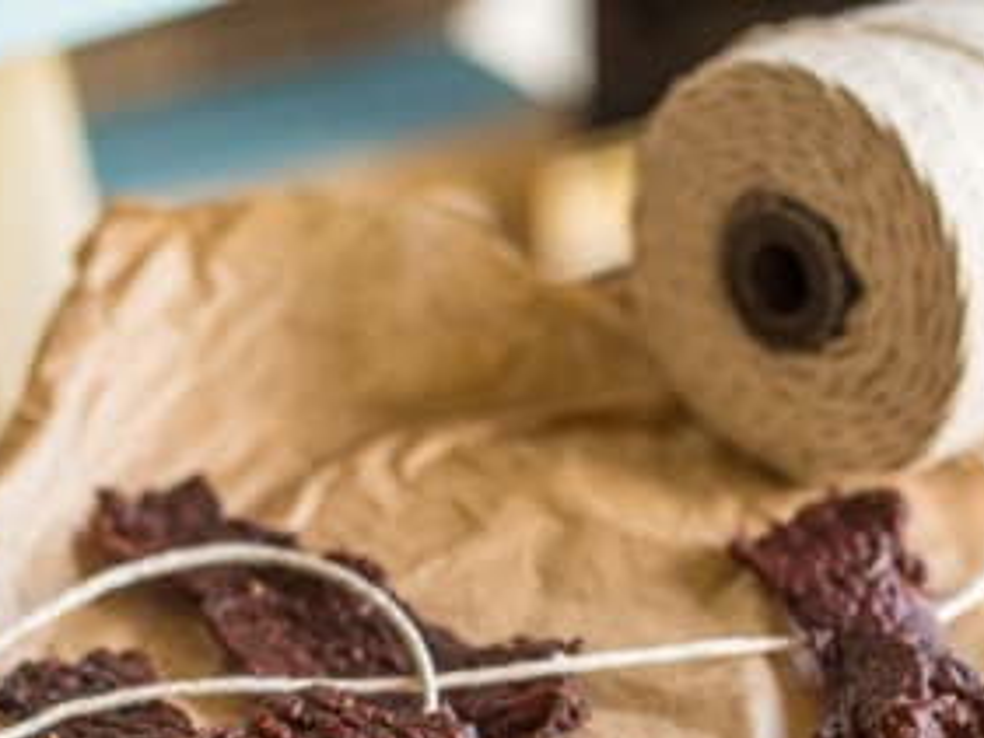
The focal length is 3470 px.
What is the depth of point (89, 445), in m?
0.83
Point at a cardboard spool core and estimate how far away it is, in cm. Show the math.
Location: (786, 274)
Opposite edges: (747, 194), (824, 344)
Apparent size = √((824 − 747)² + (344 − 194)²) = 169 px
Actual size ≈ 4.1 cm
Distance from the camera = focal length × actual size ÷ apparent size = 3470 × 4.1 ÷ 169 = 84.2 cm
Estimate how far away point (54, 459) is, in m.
0.82
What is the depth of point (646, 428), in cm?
86.8
